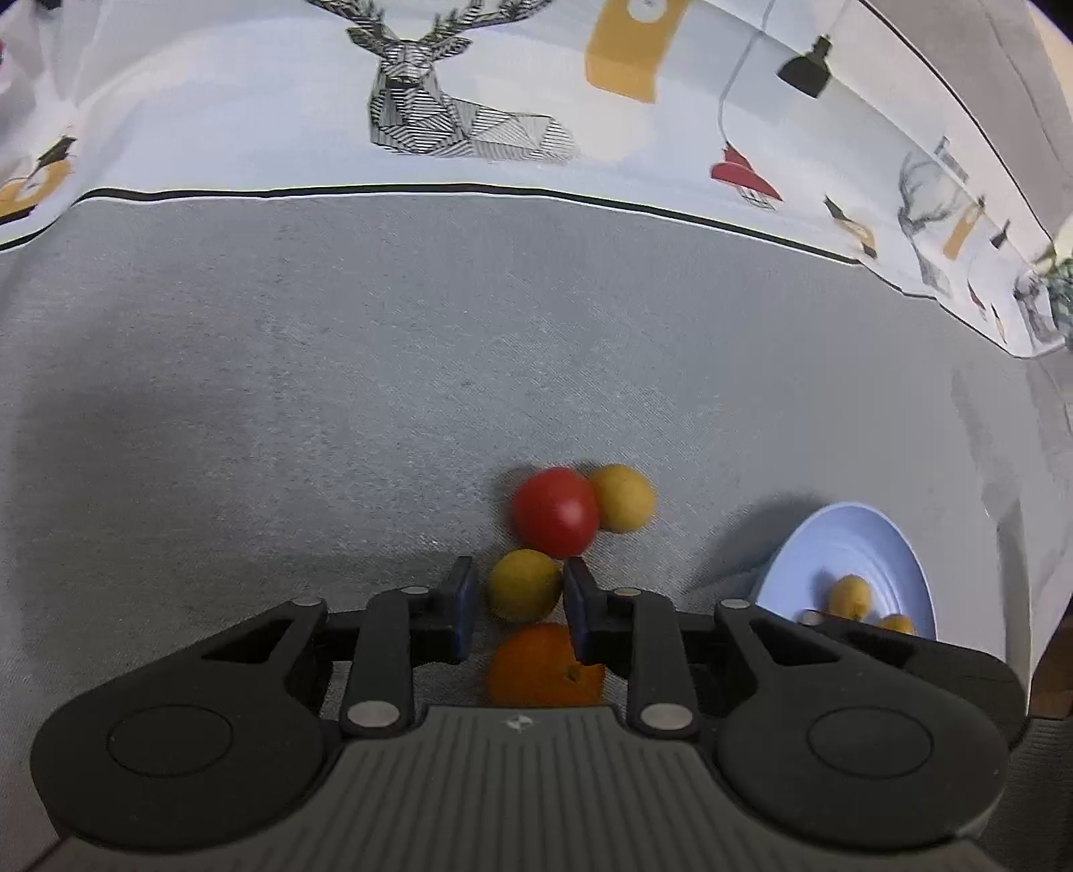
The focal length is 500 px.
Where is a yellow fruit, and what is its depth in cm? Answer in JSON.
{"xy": [525, 585], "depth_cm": 15.3}
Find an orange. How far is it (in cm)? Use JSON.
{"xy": [540, 666], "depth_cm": 14.2}
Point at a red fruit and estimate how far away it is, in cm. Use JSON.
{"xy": [557, 514], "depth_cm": 16.9}
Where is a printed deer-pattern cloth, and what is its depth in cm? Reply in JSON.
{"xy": [430, 101], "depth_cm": 23.4}
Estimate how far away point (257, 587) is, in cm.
14.2
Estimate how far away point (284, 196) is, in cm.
18.4
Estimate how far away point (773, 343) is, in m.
0.265
